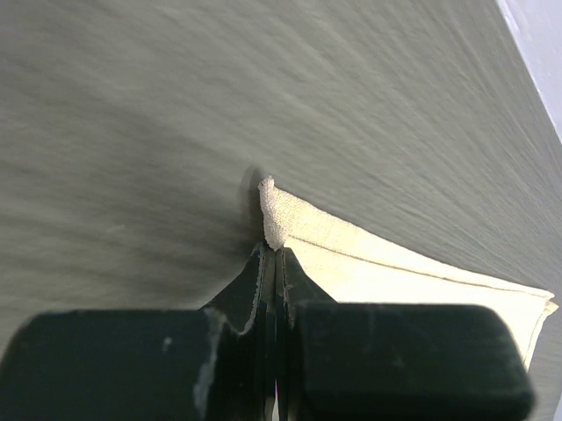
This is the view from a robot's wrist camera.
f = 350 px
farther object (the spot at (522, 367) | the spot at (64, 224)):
The spot at (64, 224)
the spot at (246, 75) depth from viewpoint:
133 millimetres
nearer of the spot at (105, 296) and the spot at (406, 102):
The spot at (105, 296)
